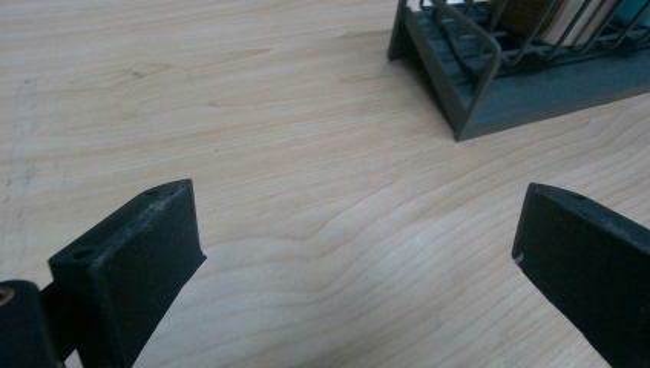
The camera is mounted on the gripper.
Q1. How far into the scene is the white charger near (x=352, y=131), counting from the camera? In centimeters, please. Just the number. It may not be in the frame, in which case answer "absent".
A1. absent

